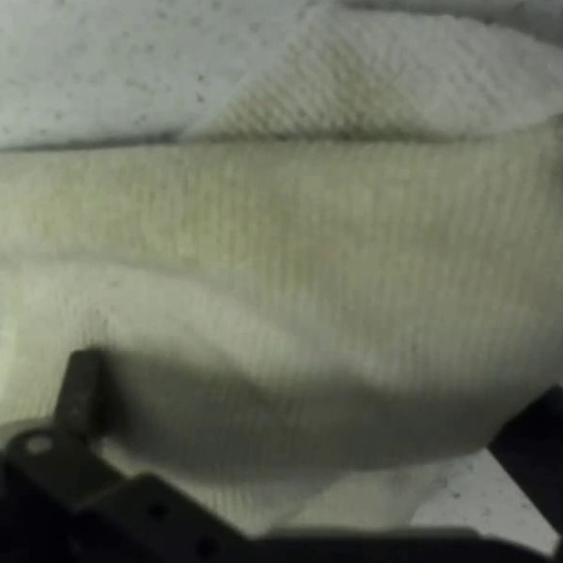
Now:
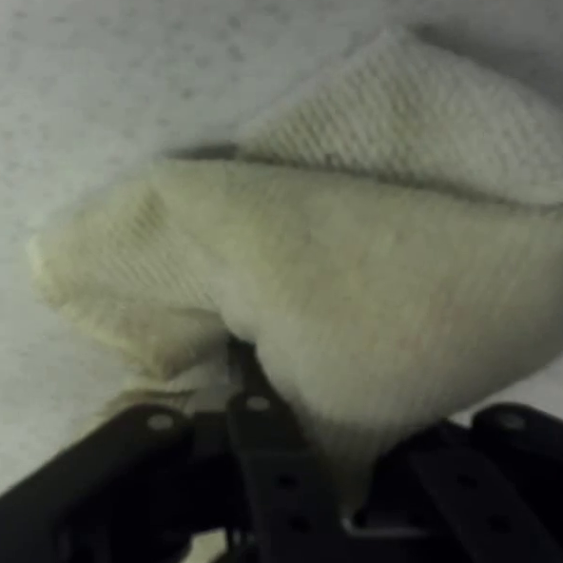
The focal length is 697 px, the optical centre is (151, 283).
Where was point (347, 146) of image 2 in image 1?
moved
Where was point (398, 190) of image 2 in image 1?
moved
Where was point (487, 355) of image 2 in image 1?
moved
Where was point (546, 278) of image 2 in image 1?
moved
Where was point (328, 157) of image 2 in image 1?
moved
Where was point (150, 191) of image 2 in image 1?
moved
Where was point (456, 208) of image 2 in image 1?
moved
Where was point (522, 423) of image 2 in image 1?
on the gripper
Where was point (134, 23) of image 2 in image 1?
out of view
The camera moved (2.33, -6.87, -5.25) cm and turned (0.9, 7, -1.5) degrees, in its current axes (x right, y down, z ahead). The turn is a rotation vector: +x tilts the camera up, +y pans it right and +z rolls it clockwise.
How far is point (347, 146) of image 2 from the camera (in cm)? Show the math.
In image 1: it moved, so can't triangulate
Depth ≈ 14.2 cm
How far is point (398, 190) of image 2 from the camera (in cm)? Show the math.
In image 1: it moved, so can't triangulate
Depth ≈ 13.8 cm
